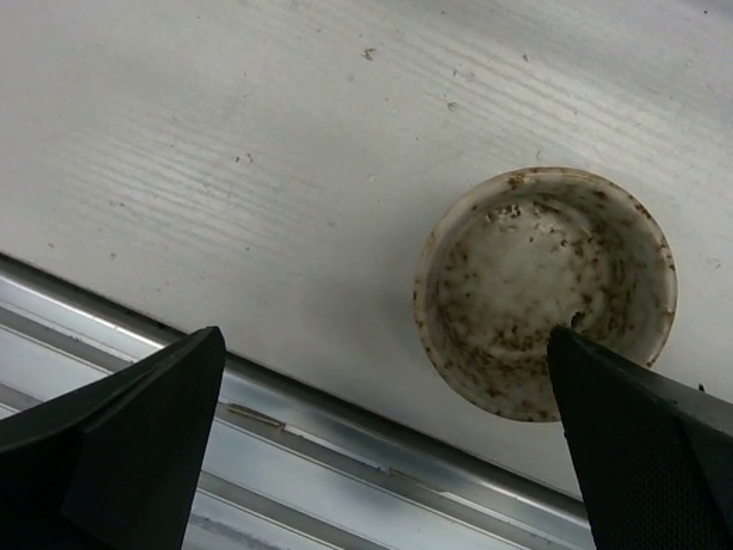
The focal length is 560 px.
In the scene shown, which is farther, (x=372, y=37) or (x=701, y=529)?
(x=372, y=37)

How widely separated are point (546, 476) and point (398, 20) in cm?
16.6

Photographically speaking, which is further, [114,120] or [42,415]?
[114,120]

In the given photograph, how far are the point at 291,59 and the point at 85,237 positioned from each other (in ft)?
0.318

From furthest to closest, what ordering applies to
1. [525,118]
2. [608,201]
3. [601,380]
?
[525,118] → [608,201] → [601,380]

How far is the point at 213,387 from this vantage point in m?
0.145

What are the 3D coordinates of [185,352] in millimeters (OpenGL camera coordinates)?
(-42, -18, -131)

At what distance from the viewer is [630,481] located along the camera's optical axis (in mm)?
100

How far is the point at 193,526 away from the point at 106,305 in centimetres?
9.0

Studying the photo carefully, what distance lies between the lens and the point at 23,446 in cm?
7.9

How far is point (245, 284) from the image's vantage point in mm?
198

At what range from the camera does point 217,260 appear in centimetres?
19.7

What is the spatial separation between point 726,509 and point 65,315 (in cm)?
20.7

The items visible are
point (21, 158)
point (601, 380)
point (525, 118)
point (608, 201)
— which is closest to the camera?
point (601, 380)

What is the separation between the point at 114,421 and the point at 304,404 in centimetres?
11.0

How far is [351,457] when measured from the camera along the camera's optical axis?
0.203 metres

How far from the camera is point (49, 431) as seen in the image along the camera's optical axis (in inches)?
3.38

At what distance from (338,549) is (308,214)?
0.125 metres

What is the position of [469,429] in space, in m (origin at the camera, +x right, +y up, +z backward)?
(0.037, -0.055, -0.198)

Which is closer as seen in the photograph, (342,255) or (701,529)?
(701,529)

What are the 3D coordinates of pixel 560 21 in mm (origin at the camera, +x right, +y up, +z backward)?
(62, 81, -172)

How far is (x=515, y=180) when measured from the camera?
0.144 m

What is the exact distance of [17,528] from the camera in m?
0.072
